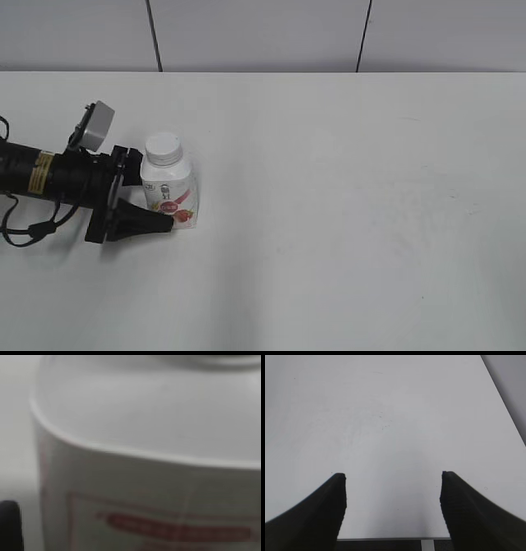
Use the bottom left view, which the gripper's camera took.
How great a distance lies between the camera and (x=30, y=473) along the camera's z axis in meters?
0.173

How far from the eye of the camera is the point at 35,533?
0.157m

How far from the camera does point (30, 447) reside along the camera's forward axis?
0.180 m

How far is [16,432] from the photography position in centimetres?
18.5

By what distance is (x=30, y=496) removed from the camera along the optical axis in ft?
0.545

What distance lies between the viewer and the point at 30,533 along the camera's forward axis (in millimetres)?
157

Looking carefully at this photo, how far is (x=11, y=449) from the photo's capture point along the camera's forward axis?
0.587 ft

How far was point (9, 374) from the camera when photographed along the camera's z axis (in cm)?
20.8

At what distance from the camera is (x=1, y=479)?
169 millimetres
